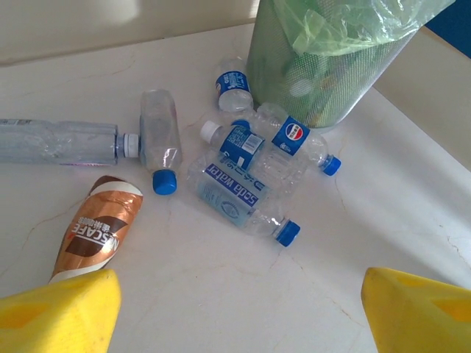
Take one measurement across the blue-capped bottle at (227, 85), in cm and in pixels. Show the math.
Physical size ≈ 5.3 cm
Endpoints: (216, 87), (247, 82)
Size in the image = √((247 - 216)² + (87 - 82)²) = 31 px
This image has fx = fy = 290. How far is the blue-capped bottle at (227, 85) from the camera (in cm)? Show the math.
Distance = focal length · physical size / size in the image = 290 · 5.3 / 31 = 49.6 cm
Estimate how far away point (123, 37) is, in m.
0.57
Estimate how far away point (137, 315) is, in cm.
31.0
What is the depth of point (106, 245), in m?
0.30
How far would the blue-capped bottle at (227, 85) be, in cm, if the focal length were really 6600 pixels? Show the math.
Distance = focal length · physical size / size in the image = 6600 · 5.3 / 31 = 1128.4 cm
